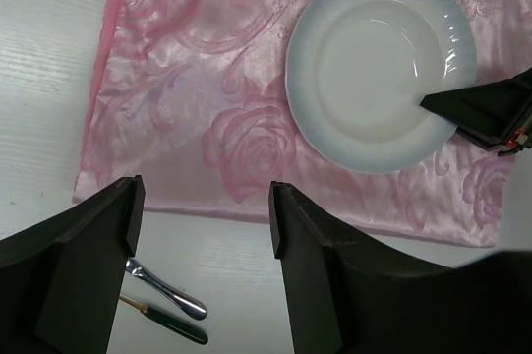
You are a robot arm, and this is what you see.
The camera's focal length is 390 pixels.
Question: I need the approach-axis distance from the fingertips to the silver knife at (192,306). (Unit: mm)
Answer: Roughly 48 mm ahead of the tips.

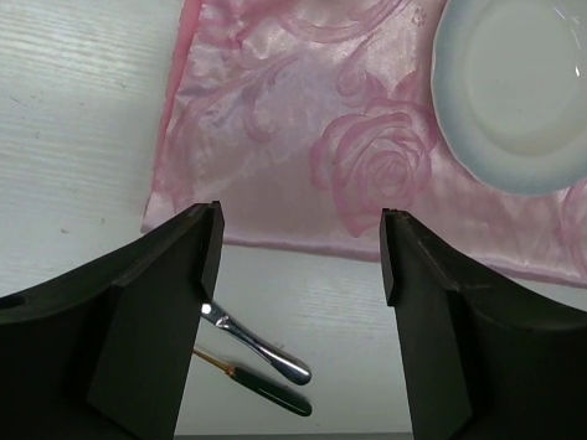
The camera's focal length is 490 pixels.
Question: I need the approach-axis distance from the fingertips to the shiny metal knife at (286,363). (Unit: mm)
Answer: Roughly 46 mm ahead of the tips.

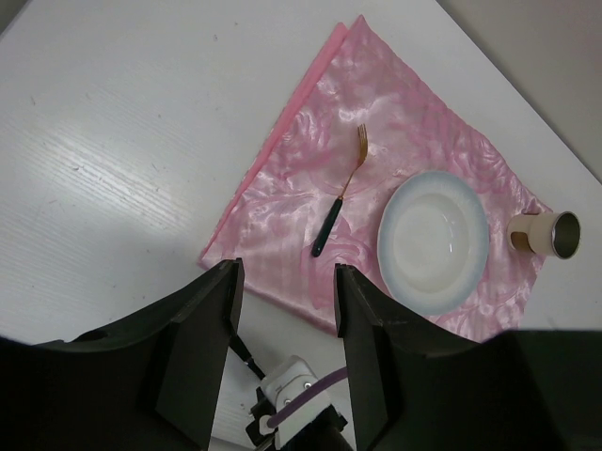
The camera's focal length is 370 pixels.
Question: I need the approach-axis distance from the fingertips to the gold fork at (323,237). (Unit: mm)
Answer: Roughly 218 mm ahead of the tips.

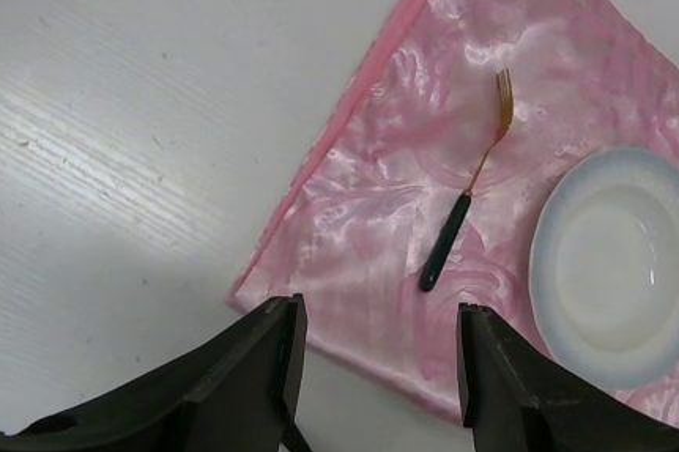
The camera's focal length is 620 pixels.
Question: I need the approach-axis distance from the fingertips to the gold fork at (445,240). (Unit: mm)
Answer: Roughly 231 mm ahead of the tips.

